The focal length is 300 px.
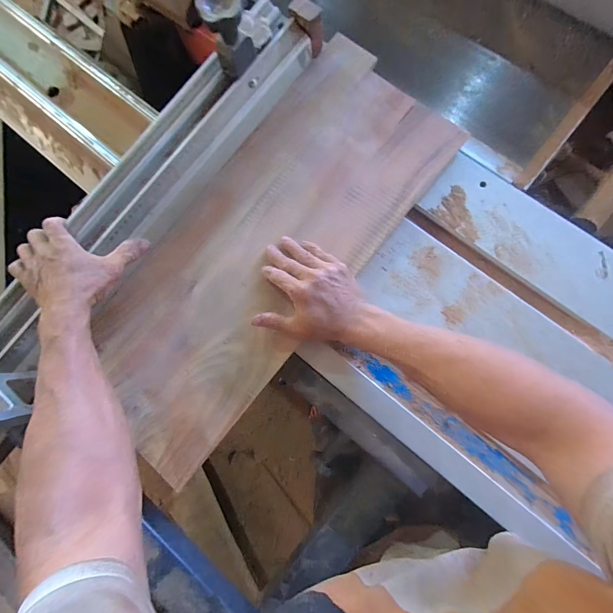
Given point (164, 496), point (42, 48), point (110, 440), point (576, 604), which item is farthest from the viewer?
point (164, 496)

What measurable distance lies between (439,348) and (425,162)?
11.03 inches

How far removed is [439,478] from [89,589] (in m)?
0.38

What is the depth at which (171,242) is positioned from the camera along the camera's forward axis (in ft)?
1.49

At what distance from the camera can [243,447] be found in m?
1.24

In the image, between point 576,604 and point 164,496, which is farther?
point 164,496

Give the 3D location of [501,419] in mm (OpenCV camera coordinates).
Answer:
(179, 104, 278)

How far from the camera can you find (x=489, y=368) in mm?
290

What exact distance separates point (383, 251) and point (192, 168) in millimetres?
301

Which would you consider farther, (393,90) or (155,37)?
(155,37)

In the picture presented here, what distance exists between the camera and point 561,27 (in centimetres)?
46.6

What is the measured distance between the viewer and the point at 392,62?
50.8 cm

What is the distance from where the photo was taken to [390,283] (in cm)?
44.0

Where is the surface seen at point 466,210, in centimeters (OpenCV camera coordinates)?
(23.4, -14.1, 44.4)

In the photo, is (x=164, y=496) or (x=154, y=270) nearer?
(x=154, y=270)

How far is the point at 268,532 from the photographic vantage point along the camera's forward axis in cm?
116.5

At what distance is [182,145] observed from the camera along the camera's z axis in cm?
42.4

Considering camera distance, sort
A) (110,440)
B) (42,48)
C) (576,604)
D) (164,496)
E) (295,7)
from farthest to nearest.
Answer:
(164,496), (42,48), (295,7), (110,440), (576,604)

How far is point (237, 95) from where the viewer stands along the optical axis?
0.43m

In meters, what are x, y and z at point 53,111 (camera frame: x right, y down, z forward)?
(-0.515, -0.397, 0.618)

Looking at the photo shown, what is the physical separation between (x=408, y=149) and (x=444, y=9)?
27.7 cm

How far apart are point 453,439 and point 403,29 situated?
652mm

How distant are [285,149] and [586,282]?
471 millimetres
